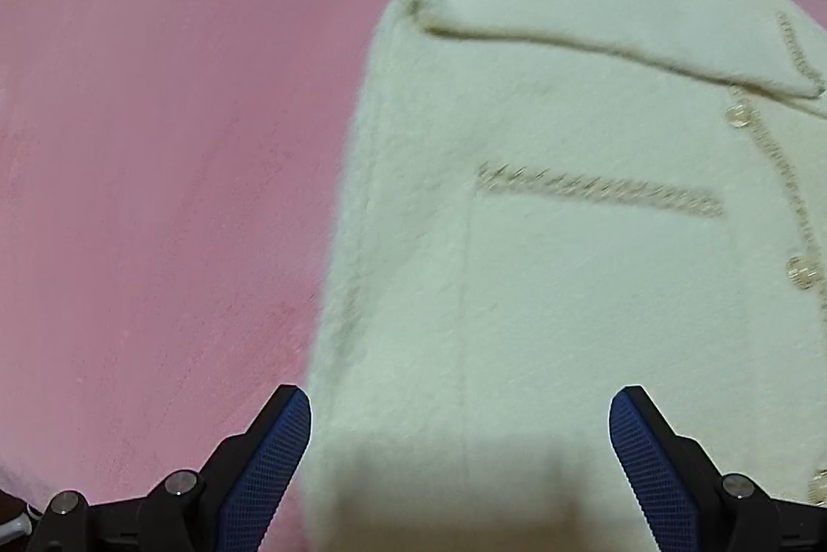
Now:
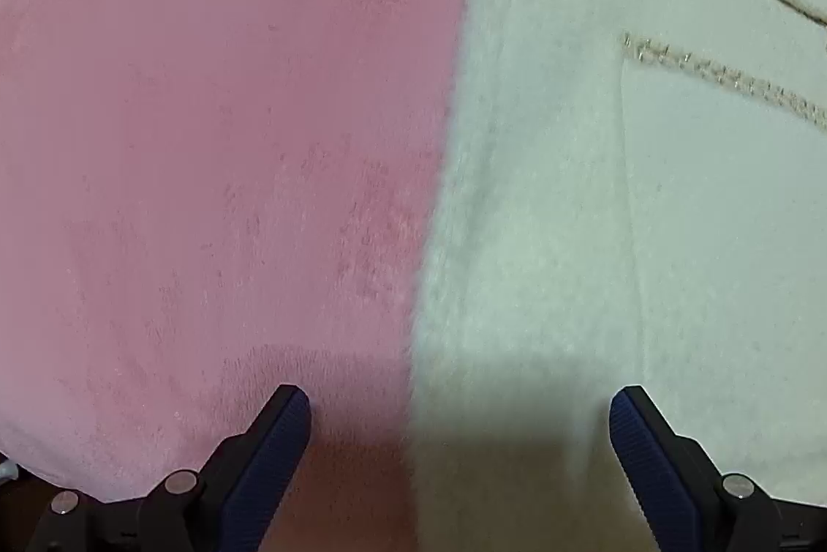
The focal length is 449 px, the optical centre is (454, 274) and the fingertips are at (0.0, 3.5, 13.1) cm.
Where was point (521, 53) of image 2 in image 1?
[383, 206]
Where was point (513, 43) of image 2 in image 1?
[377, 197]
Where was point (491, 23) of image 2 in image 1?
[359, 182]
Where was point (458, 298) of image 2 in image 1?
[327, 406]
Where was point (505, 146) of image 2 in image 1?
[369, 285]
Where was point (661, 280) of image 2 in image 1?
[486, 384]
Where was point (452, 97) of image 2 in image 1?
[327, 251]
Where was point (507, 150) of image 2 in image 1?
[371, 289]
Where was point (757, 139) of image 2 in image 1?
[603, 243]
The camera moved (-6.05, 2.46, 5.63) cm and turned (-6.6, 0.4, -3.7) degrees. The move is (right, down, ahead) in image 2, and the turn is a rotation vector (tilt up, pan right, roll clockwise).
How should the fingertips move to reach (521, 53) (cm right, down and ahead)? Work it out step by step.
Same point in image 1: (383, 206)
Lens distortion: noticeable, but triangulation still works here
Without the rotation = (383, 206) rotated by (6.6, -0.4, 3.7) degrees = (384, 147)
Parallax in x = 384 − 521 = -137 px
Pixels from centre = 384 − 454 = -70 px
Depth = (focal length × move right − pixels from centre × move ahead) ÷ parallax = (449 × (-6.05) − (-70) × 5.63) ÷ (-137) = (-2716.45 − (-394.1)) ÷ (-137) = -2322.35 ÷ (-137) = 17.0 cm
Right of the camera ≈ 2.8 cm
Down from the camera ≈ -9.2 cm
From the fingertips = (right, down, depth) − fingertips = (2.8, -9.2, 17.0) − (0.0, 3.5, 13.1) = (2.8, -12.7, 3.9) cm
Between the fingers? no
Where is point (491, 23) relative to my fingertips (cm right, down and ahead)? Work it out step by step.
Same point in image 1: (359, 182)
Lens distortion: noticeable, but triangulation still works here
Without the rotation = (359, 182) rotated by (6.6, -0.4, 3.7) degrees = (361, 120)
Parallax in x = 361 − 491 = -130 px
Pixels from centre = 361 − 454 = -93 px
Depth = (focal length × move right − pixels from centre × move ahead) ÷ parallax = (449 × (-6.05) − (-93) × 5.63) ÷ (-130) = (-2716.45 − (-523.59)) ÷ (-130) = -2192.86 ÷ (-130) = 16.9 cm
Right of the camera ≈ 1.6 cm
Down from the camera ≈ -10.6 cm
From the fingertips = (right, down, depth) − fingertips = (1.6, -10.6, 16.9) − (0.0, 3.5, 13.1) = (1.6, -14.1, 3.8) cm
Between the fingers? no
